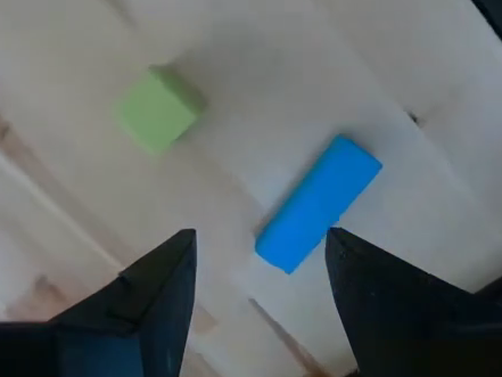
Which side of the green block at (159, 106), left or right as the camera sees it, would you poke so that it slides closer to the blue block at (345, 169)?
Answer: left
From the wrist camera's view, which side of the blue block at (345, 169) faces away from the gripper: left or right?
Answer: right
